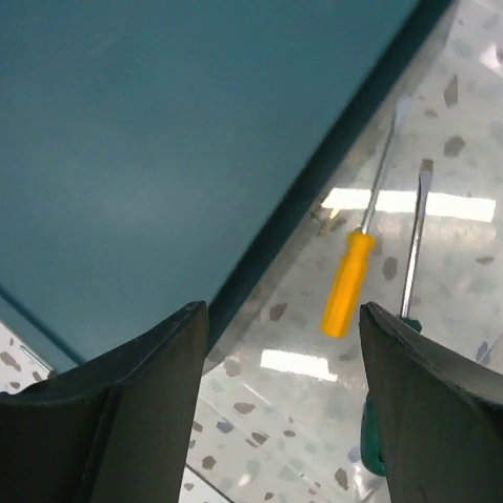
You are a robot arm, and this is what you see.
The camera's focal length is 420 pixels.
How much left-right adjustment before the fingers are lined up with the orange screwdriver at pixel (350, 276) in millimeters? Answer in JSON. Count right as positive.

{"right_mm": 42}

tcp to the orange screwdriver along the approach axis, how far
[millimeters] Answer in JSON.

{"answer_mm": 76}

